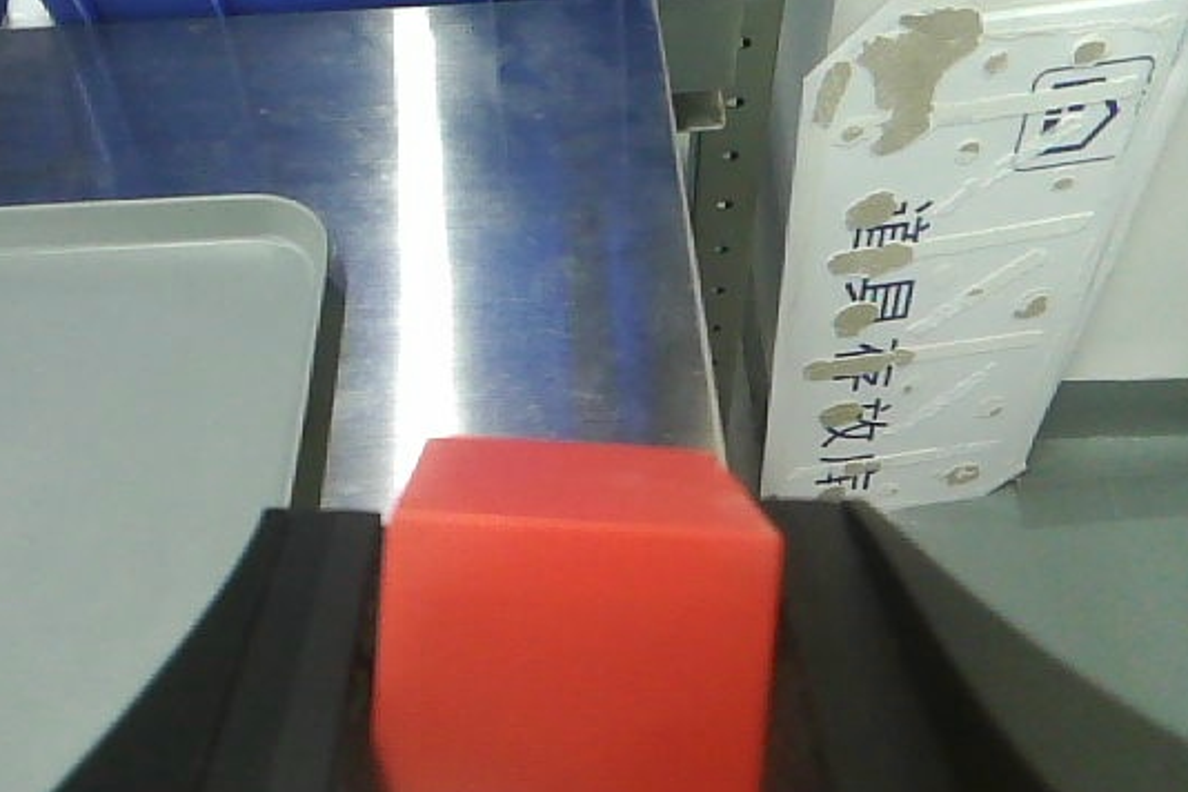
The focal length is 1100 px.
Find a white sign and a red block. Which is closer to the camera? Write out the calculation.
White sign: at (988, 230), depth ≈ 95.0 cm
Red block: at (577, 652), depth ≈ 8.6 cm
Depths: 8.6 < 95.0
Closer: red block
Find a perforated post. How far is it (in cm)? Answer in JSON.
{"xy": [741, 121], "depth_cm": 77.0}
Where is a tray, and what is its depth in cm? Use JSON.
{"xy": [50, 410], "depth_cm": 38.1}
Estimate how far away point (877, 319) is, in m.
1.01
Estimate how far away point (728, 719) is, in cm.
8.4
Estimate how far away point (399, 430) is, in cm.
37.0
